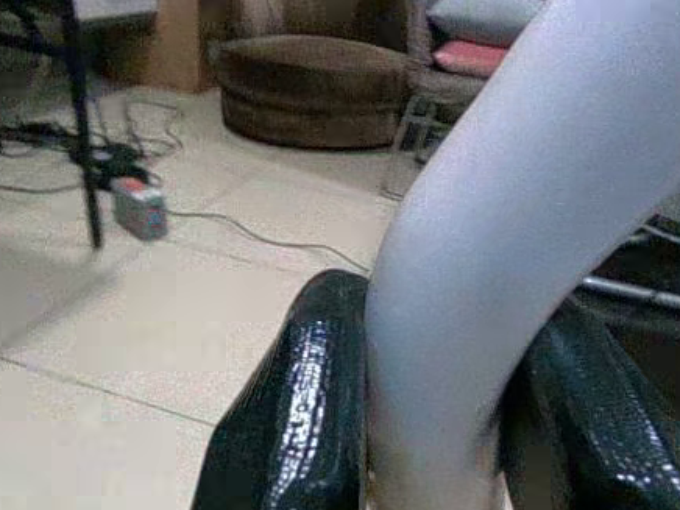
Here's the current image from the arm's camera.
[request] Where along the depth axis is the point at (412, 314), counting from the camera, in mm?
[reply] 71
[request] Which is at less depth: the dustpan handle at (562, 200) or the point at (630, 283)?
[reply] dustpan handle at (562, 200)
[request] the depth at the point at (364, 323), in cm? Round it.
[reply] 8
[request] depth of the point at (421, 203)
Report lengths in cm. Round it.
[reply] 7
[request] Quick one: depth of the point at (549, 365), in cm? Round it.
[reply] 7
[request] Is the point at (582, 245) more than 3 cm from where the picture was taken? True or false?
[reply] True.
